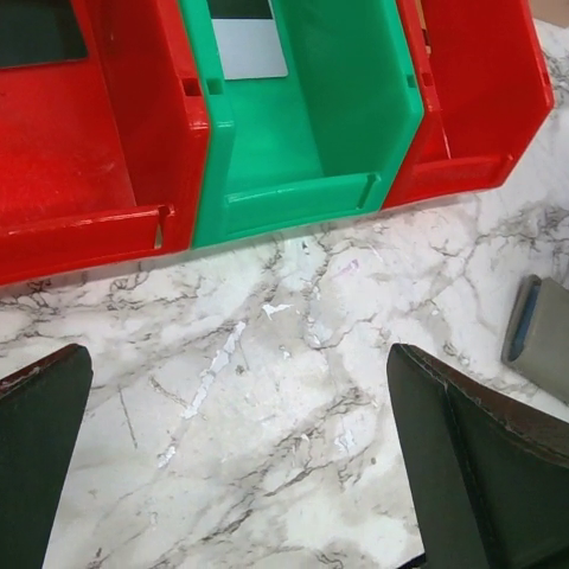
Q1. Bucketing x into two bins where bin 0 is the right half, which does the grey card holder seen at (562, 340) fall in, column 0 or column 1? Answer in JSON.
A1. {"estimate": "column 0"}

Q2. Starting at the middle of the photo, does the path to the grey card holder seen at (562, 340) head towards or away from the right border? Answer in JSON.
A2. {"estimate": "towards"}

